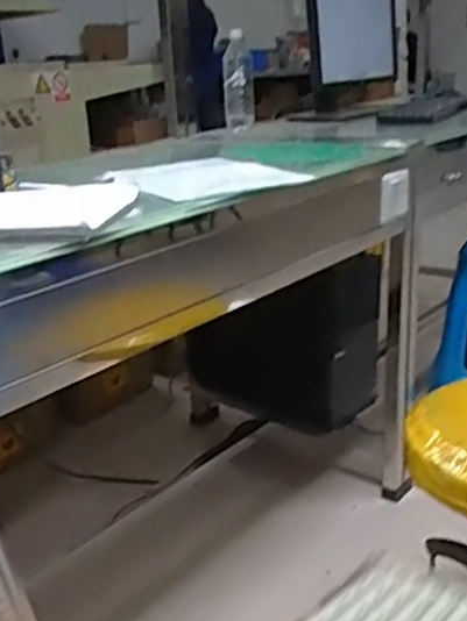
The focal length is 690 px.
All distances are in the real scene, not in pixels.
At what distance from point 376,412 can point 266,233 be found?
2.587 ft

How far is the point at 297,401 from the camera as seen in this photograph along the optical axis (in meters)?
2.040

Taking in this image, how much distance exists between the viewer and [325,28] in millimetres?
1689

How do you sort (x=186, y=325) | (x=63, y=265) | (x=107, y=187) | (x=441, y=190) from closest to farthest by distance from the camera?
(x=63, y=265)
(x=186, y=325)
(x=107, y=187)
(x=441, y=190)

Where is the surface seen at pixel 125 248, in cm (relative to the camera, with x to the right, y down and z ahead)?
(-12.4, -7.1, 78.9)

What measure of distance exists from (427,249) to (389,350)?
93.5 centimetres

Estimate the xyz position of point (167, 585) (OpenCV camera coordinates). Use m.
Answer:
(-0.127, 0.525, 1.306)

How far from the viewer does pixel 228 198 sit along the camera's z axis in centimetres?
90.9

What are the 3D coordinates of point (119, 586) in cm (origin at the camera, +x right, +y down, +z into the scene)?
(-21.0, 50.9, 125.6)

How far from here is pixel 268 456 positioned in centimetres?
153.4

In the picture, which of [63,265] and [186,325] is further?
[186,325]

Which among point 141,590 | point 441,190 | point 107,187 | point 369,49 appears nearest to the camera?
point 107,187

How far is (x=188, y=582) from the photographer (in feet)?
4.331

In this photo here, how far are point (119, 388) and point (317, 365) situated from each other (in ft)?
1.898

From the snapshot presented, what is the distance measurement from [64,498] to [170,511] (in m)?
0.337

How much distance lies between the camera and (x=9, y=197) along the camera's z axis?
95.8cm

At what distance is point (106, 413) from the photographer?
1.894 metres

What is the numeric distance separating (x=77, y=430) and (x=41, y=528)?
32.6cm

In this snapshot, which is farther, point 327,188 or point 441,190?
point 441,190

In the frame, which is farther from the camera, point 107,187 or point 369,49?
point 369,49

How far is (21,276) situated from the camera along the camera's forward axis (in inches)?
27.36

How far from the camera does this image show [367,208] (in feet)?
3.922

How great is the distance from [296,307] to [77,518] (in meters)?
0.804
